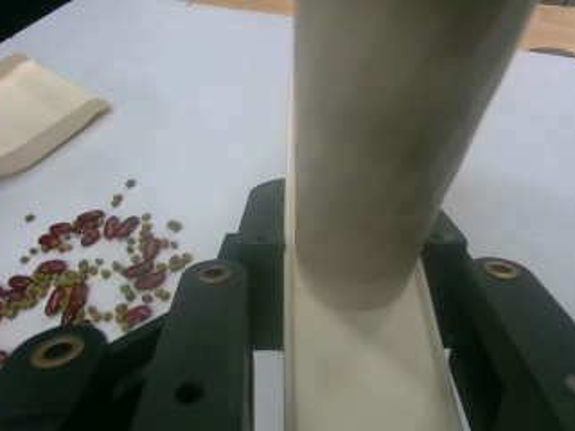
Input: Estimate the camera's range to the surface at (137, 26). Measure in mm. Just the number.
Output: 421
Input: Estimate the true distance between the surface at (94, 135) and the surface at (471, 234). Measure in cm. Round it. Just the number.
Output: 28
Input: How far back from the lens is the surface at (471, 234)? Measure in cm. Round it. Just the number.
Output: 18
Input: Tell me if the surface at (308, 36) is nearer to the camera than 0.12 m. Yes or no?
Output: yes
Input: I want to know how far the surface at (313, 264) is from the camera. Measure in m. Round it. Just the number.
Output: 0.08
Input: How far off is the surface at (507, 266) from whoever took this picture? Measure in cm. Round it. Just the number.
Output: 7
